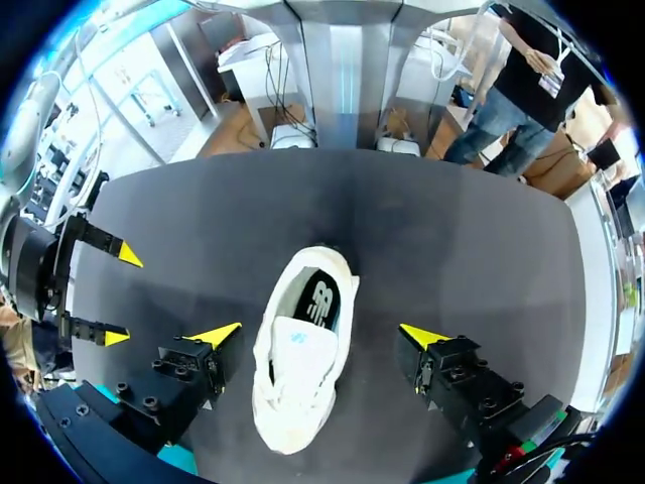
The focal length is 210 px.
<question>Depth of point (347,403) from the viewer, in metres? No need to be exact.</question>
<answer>around 0.24 m</answer>
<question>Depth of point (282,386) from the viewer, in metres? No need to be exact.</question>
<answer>around 0.19 m</answer>
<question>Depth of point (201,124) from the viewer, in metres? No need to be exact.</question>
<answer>around 1.50 m</answer>
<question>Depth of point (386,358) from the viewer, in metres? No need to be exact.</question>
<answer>around 0.26 m</answer>
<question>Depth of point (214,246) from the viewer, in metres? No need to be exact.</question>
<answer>around 0.34 m</answer>
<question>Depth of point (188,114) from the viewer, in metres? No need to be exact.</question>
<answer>around 1.47 m</answer>
